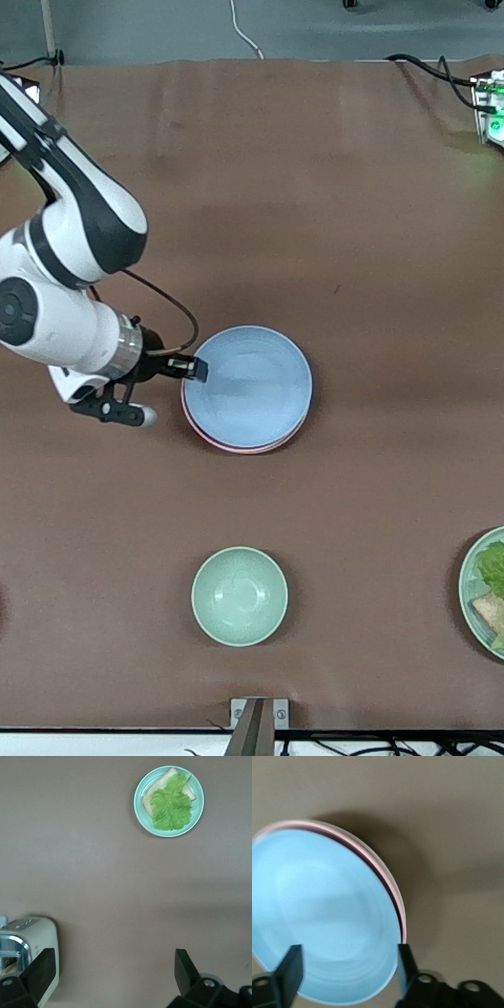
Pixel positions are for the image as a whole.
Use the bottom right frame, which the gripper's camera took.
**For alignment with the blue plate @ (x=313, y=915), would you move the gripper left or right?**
Left

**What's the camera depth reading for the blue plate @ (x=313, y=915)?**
10.6 inches

